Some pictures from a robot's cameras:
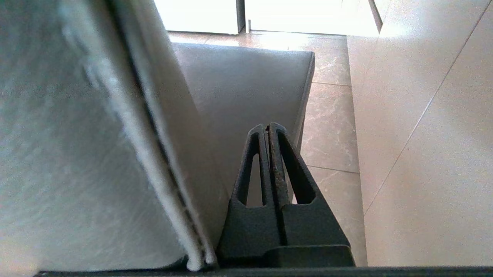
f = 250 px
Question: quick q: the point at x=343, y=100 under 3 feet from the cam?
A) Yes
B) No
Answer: B)

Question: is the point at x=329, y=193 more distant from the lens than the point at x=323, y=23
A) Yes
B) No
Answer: B)

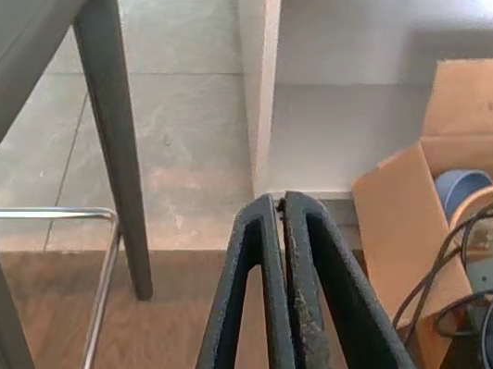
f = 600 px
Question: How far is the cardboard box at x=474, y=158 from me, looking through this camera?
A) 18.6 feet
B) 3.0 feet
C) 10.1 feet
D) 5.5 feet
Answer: B)

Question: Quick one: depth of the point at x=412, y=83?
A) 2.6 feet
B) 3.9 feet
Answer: B)

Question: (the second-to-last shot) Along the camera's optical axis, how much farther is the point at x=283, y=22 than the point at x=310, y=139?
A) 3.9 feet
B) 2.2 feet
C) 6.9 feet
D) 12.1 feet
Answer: B)

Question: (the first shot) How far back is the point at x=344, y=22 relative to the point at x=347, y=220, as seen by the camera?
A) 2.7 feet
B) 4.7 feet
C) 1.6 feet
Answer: A)

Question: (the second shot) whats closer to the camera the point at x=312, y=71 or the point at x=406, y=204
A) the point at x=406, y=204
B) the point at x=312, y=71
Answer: A)

